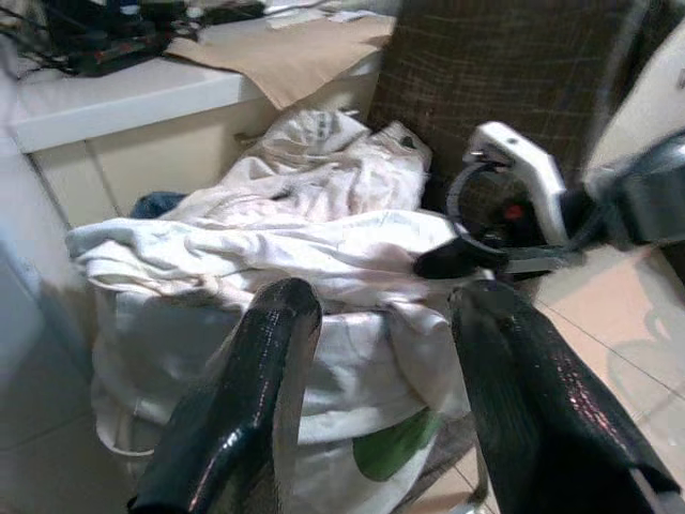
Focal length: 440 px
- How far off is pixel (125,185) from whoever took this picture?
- 56.4 centimetres
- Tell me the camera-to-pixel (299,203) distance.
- 51.8 centimetres
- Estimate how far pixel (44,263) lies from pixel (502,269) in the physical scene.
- 37.5 centimetres
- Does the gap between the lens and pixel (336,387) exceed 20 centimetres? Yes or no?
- yes
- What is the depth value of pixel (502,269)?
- 31.2 centimetres
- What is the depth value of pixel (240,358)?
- 6.4 centimetres
